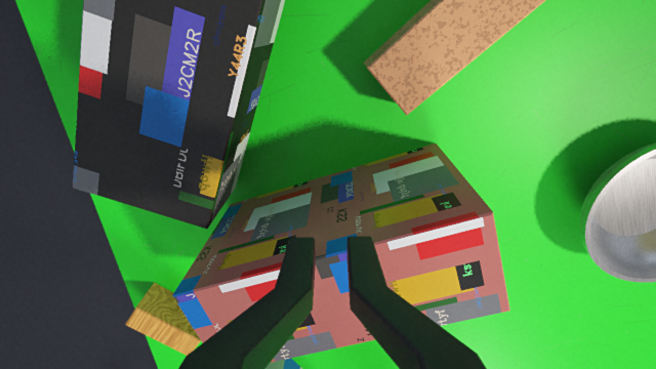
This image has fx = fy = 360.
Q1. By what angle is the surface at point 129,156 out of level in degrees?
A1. 0

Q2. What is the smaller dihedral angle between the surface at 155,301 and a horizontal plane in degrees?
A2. 90

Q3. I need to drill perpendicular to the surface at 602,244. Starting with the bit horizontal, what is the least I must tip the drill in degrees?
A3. 46

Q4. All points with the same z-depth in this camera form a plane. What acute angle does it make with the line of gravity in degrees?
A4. 66

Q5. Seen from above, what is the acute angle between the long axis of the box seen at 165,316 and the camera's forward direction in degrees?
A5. 59

